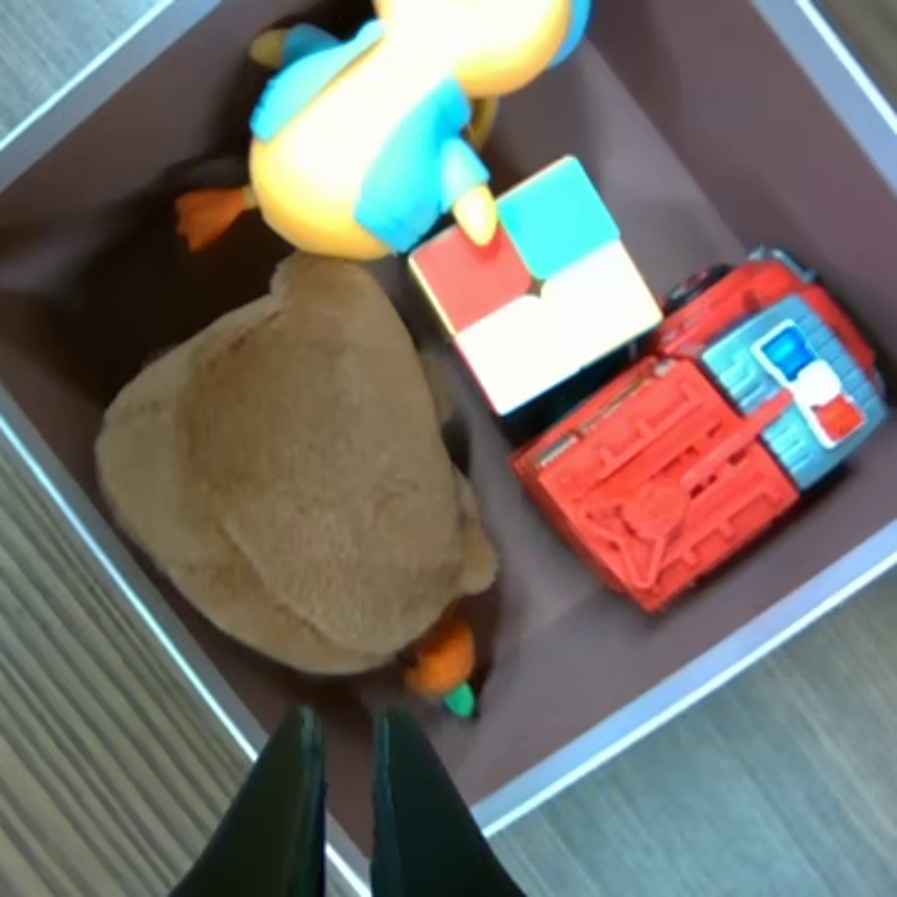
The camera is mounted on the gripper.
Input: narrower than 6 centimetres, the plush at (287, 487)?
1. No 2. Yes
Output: 1
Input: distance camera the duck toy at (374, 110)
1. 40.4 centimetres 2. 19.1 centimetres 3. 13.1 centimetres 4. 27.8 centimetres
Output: 2
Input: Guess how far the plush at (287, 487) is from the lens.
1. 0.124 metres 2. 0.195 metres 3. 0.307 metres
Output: 2
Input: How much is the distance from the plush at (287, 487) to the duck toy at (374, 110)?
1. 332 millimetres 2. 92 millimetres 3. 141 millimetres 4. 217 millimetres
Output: 2
